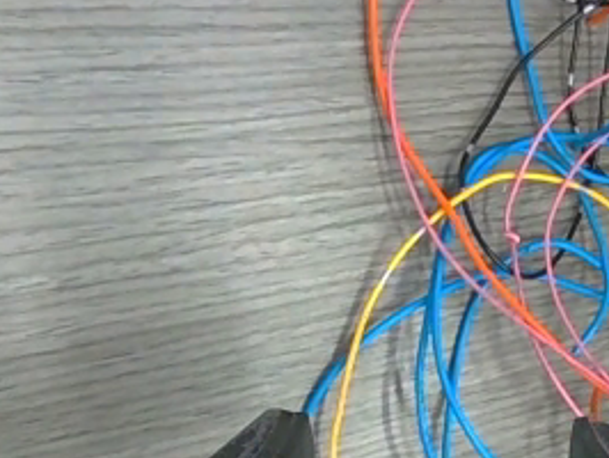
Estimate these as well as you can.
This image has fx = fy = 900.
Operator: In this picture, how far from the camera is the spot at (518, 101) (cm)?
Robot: 22.6 centimetres
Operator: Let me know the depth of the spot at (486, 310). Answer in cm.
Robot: 22.3 centimetres
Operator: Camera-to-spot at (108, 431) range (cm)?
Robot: 18.9 centimetres
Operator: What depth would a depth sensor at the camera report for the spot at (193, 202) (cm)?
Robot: 19.6 centimetres
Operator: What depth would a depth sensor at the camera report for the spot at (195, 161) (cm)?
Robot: 19.6 centimetres
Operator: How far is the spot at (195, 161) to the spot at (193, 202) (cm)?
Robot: 0.9 centimetres
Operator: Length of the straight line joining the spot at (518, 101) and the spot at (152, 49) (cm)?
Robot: 9.0 centimetres
